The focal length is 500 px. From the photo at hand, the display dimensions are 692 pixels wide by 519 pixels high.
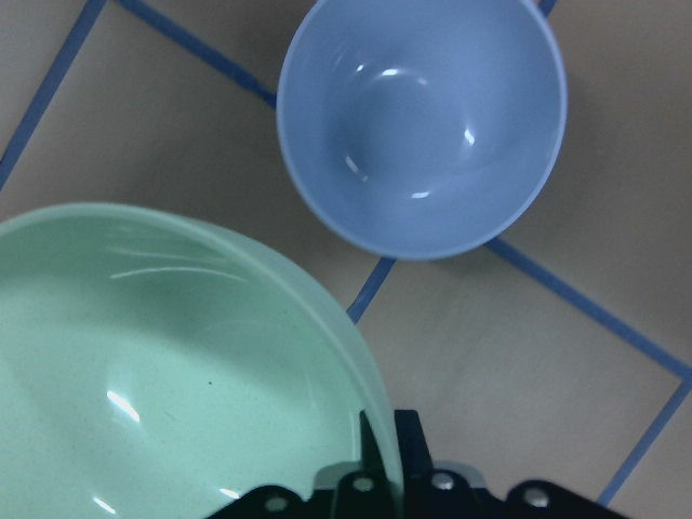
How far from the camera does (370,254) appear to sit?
334 millimetres

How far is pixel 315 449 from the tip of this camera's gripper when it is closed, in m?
0.027

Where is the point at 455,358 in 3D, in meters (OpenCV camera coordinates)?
(0.074, 0.067, 0.347)

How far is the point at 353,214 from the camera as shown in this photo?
0.955 ft

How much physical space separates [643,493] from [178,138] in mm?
413

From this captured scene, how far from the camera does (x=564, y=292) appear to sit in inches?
13.63

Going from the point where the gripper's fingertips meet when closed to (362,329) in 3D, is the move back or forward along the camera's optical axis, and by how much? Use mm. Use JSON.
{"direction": "forward", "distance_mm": 179}

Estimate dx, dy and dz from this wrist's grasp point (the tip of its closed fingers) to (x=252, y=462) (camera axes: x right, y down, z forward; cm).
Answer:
(-4.6, 1.2, 1.3)

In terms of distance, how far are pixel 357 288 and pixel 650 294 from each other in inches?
8.10

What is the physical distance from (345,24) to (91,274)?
0.635 ft

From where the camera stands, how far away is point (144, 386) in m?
0.170

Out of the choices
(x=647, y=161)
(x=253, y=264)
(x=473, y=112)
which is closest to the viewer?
(x=253, y=264)

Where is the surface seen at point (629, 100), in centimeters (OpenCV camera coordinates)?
(18.7, -10.8, 33.3)

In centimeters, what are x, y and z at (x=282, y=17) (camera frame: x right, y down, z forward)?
(-4.2, -15.3, 31.5)

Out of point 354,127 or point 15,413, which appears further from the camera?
point 354,127

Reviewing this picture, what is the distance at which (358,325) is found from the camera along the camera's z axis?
0.339 meters

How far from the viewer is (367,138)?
31.5 cm

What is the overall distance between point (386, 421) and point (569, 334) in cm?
24.8

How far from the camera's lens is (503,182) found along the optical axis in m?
0.294

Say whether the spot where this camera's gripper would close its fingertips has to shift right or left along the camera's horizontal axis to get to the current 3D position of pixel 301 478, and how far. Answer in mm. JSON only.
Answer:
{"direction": "left", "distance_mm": 29}

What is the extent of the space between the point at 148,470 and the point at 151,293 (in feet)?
0.204

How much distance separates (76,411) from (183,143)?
0.198 m

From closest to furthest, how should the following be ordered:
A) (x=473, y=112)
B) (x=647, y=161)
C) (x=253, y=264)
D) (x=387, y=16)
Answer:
(x=253, y=264) → (x=387, y=16) → (x=473, y=112) → (x=647, y=161)

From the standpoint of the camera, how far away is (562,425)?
0.358m

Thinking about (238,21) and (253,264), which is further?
(238,21)

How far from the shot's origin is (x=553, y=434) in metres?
0.358

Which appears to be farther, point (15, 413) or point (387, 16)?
point (387, 16)
